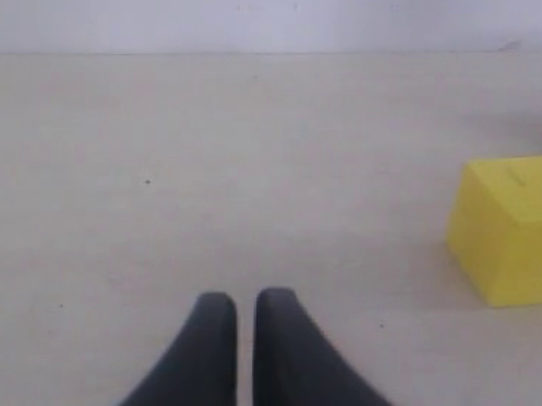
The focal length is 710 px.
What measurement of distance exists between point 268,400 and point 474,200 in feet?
1.083

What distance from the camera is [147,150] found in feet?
1.691

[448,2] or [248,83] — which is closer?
[248,83]

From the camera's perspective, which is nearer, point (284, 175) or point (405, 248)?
point (405, 248)

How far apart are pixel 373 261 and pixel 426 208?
0.071 metres

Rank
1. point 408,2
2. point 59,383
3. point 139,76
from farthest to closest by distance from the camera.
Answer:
point 408,2, point 139,76, point 59,383

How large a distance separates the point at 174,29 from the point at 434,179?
0.288 meters

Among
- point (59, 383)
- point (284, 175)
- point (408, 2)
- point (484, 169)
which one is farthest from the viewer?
point (408, 2)

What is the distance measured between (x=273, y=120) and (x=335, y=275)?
0.189 meters

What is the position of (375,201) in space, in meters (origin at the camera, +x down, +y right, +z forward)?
(-0.001, 0.069, 0.480)

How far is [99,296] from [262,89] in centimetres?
28.4

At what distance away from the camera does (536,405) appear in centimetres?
34.7

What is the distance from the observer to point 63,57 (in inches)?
25.20

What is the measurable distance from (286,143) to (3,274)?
0.229 meters

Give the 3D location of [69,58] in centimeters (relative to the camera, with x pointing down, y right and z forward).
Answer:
(-13.0, -18.2, 63.8)

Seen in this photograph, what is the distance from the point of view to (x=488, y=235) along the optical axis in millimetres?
392

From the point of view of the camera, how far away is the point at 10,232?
1.397ft

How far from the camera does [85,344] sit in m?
0.357

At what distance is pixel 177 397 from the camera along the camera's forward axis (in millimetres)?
81

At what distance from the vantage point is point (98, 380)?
1.112 ft

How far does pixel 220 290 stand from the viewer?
0.396 metres

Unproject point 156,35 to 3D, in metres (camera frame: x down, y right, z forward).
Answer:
(-0.155, -0.105, 0.654)

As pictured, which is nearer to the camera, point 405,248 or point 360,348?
point 360,348
